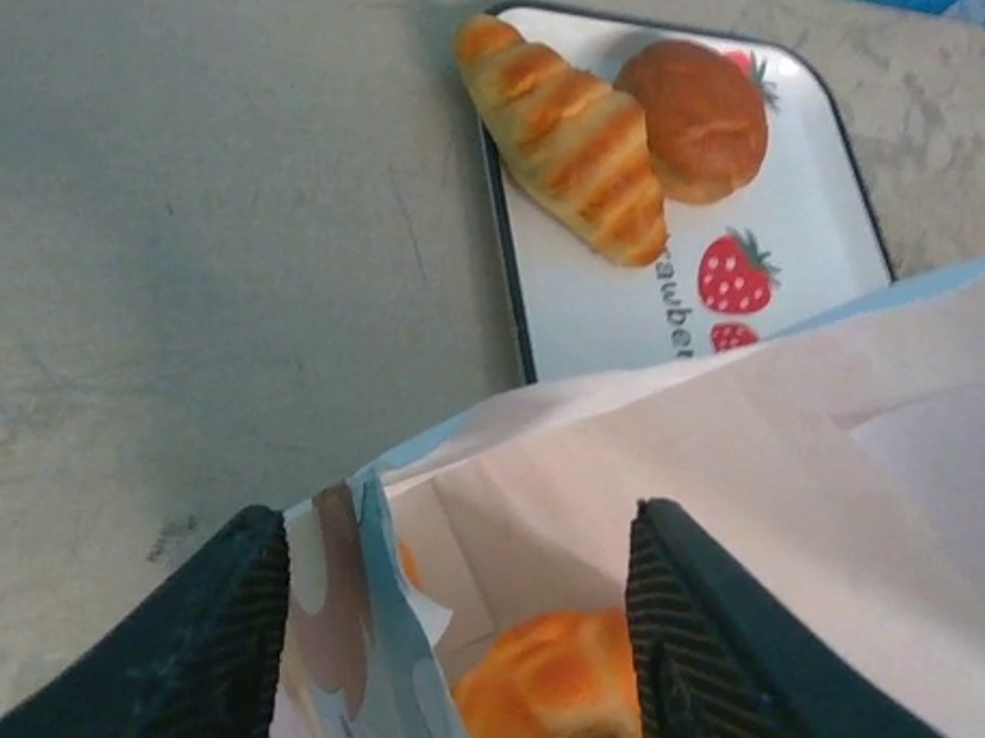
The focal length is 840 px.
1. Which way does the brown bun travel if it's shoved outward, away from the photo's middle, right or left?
right
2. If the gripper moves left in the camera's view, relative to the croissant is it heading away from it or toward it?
away from it
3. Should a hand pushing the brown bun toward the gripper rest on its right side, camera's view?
yes
